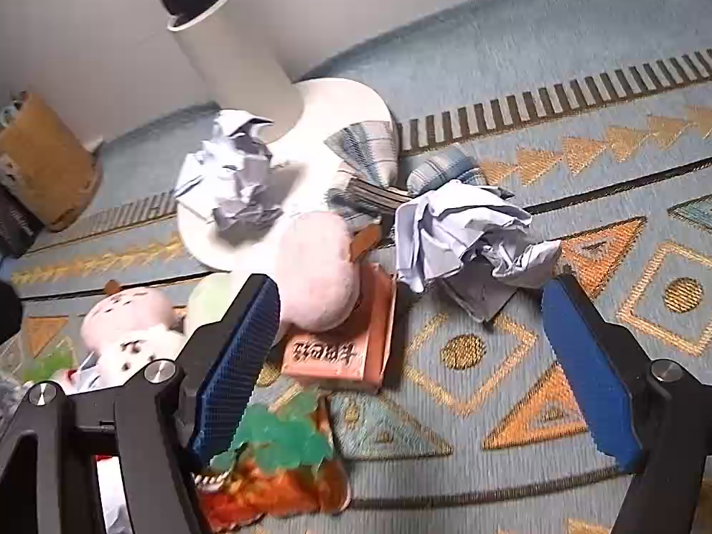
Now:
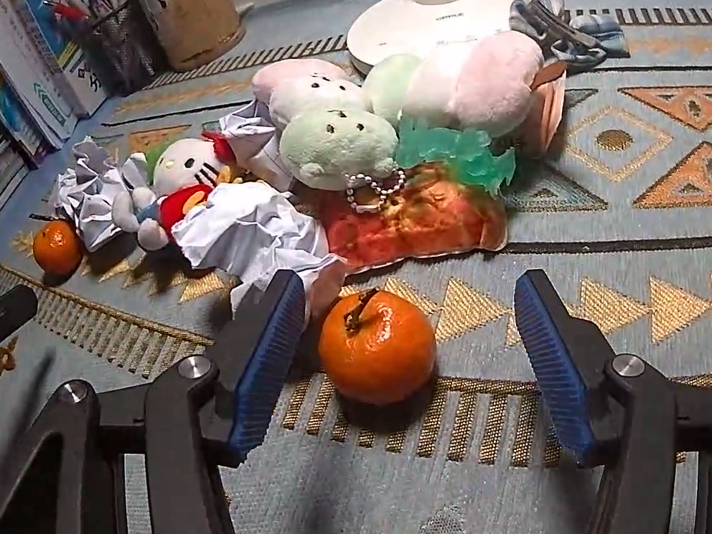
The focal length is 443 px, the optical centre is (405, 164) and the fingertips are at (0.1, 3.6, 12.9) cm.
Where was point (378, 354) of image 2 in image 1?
out of view
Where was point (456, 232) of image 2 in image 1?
[297, 501]
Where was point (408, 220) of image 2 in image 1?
[251, 494]
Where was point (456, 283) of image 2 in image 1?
out of view
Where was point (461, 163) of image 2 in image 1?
[279, 449]
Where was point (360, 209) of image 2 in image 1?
[205, 490]
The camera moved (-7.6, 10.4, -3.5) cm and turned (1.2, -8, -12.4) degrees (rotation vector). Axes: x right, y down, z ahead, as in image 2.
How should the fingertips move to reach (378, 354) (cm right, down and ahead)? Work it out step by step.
Match in image 1: out of view, so can't triangulate
Depth: about 12.8 cm
Right of the camera: about -0.9 cm
Down from the camera: about 5.9 cm
Offset = (right, down, depth) - fingertips = (-0.9, 5.9, 12.8) - (0.1, 3.6, 12.9) = (-1.0, 2.3, -0.1) cm
Would the fingertips close on that exact spot? no
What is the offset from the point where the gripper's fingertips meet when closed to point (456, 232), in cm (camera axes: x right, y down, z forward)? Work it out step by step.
Match in image 1: (297, 501)
Lens distortion: too large to triangulate
Depth: about 18.0 cm
Right of the camera = (x - centre x) * depth / focal length = (456 - 405) * 18.0 / 443 = 2.1 cm
Down from the camera = (y - centre y) * depth / focal length = (232 - 164) * 18.0 / 443 = 2.8 cm
Offset = (right, down, depth) - fingertips = (2.1, 2.8, 18.0) - (0.1, 3.6, 12.9) = (2.0, -0.8, 5.1) cm
Would the fingertips close on that exact spot? no
